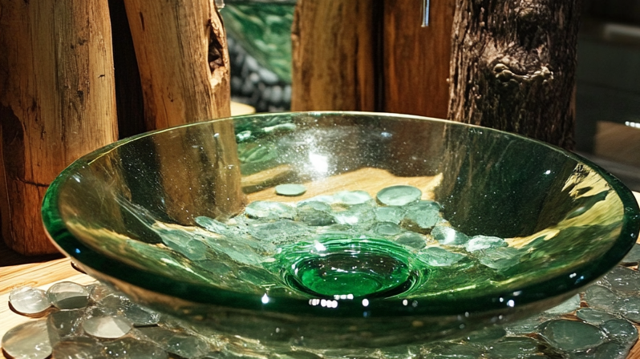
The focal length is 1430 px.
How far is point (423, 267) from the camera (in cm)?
110.0
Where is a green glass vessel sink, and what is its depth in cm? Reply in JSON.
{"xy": [341, 224], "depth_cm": 115.8}
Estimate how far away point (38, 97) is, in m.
1.129
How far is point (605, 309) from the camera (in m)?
1.055
